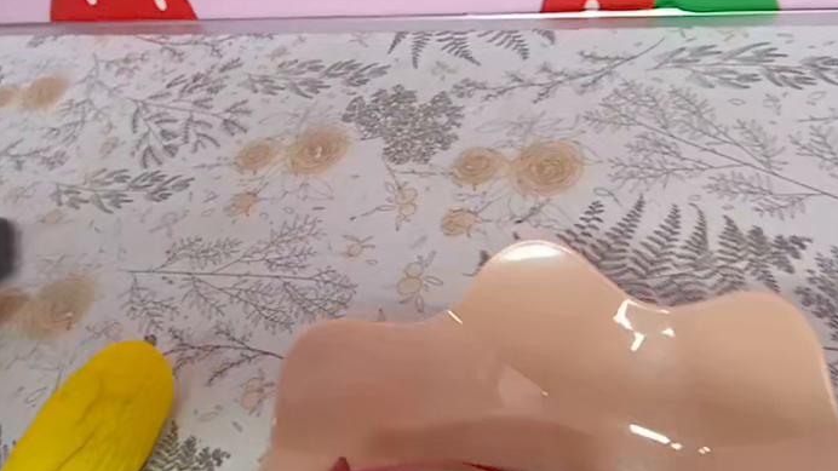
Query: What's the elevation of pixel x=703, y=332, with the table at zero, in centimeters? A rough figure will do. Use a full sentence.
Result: Relative to the table, the height of pixel x=703, y=332 is 5 cm.
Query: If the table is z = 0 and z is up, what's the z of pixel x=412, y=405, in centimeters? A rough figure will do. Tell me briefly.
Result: Pixel x=412, y=405 is 4 cm above the table.
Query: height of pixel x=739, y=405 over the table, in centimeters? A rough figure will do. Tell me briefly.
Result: Measured up from the table, pixel x=739, y=405 is at 4 cm.
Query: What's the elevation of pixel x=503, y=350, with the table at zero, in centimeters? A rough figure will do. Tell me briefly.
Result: Measured up from the table, pixel x=503, y=350 is at 4 cm.
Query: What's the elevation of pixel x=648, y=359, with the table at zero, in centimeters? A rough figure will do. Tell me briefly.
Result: Measured up from the table, pixel x=648, y=359 is at 4 cm.
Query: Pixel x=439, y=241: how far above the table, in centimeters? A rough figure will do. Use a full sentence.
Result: Relative to the table, the height of pixel x=439, y=241 is 0 cm.
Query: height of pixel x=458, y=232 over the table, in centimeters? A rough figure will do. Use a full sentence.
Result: Relative to the table, the height of pixel x=458, y=232 is 0 cm.
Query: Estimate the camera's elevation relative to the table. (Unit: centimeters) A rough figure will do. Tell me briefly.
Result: The lens's height over the table is 31 cm.
